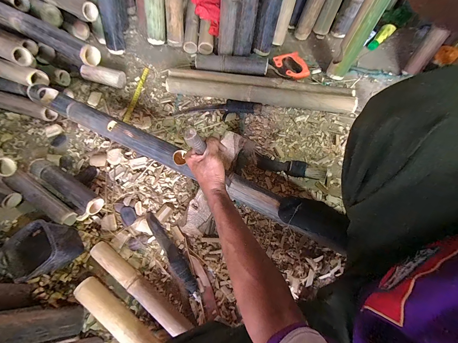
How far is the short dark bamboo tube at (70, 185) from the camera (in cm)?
67.1
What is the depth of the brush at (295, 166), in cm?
70.1
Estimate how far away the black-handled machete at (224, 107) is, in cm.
77.3
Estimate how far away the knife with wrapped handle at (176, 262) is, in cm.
62.3
